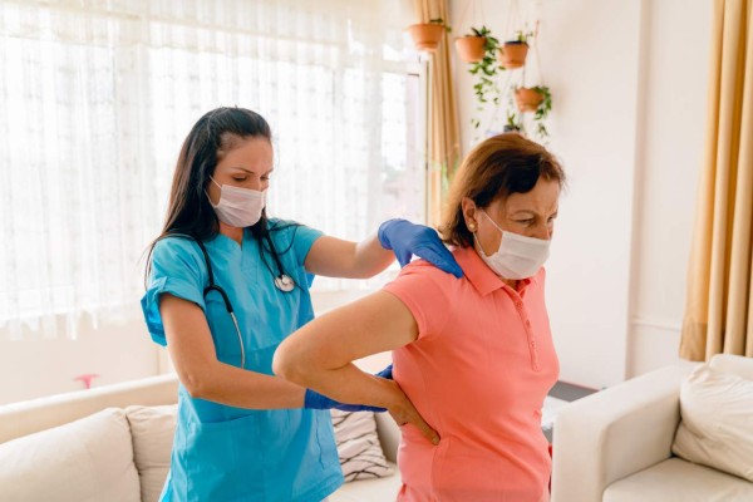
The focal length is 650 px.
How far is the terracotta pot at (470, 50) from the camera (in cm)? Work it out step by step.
Edges: (455, 42), (486, 42)
True size: about 16.4 cm
Size in the image = 486 - 455 = 31 px
Depth = focal length * true size / size in the image = 650 * 16.4 / 31 = 343.9 cm
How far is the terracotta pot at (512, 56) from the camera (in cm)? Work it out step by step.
Edges: (514, 40), (514, 69)
True size: about 15.0 cm
Size in the image = 69 - 40 = 29 px
Depth = focal length * true size / size in the image = 650 * 15.0 / 29 = 336.2 cm
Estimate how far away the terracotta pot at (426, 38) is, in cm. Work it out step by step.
Edges: (408, 29), (445, 29)
True size: about 20.0 cm
Size in the image = 445 - 408 = 37 px
Depth = focal length * true size / size in the image = 650 * 20.0 / 37 = 351.4 cm
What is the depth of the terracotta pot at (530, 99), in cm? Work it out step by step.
Edges: (515, 98), (543, 98)
True size: about 15.0 cm
Size in the image = 543 - 515 = 28 px
Depth = focal length * true size / size in the image = 650 * 15.0 / 28 = 348.2 cm
